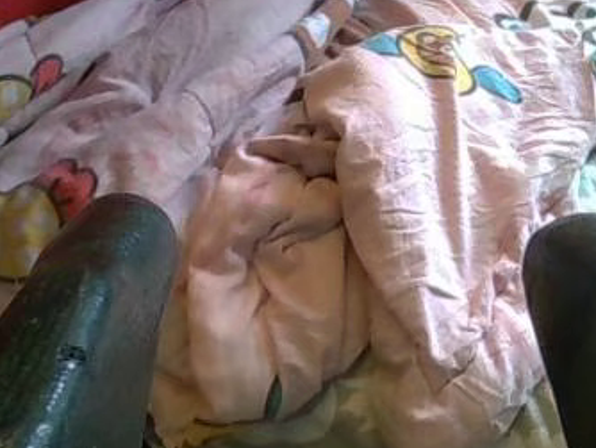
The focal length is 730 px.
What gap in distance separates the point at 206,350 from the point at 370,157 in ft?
0.48

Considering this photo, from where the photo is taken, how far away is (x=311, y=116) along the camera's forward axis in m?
0.49

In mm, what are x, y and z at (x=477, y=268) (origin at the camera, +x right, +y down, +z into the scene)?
(113, 29, 458)

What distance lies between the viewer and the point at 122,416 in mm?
76

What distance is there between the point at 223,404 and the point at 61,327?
0.35 m

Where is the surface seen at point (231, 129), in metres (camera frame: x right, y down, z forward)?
(-0.047, -0.065, 0.509)

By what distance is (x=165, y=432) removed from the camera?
1.467 ft

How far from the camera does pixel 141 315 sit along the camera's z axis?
0.08 m

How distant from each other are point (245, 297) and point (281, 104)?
168 mm

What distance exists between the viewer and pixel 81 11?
55.6 centimetres

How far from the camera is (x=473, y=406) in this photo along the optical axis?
1.323 ft

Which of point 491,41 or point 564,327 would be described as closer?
point 564,327

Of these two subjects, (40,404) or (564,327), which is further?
(564,327)

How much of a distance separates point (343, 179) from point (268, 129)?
0.09m

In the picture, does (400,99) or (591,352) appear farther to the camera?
(400,99)

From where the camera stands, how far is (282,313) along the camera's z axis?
42.3 centimetres

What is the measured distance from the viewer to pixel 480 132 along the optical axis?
1.712 feet

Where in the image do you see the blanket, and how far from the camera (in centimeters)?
(441, 132), 49.8 centimeters
